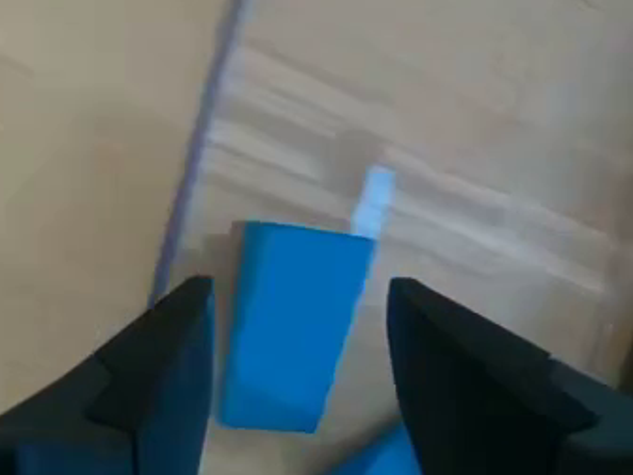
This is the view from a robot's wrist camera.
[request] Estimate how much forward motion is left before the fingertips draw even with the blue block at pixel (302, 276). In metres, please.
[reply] Close to 0.040m.
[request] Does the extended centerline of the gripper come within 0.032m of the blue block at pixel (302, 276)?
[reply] Yep
